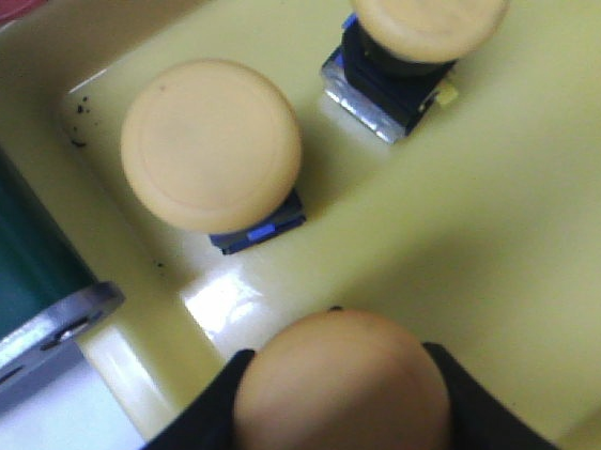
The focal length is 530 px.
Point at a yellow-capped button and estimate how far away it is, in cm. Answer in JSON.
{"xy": [212, 139], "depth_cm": 11.2}
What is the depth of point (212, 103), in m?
0.113
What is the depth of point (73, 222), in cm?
15.7
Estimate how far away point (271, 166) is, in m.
0.113
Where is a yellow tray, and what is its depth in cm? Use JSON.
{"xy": [513, 232], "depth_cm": 19.3}
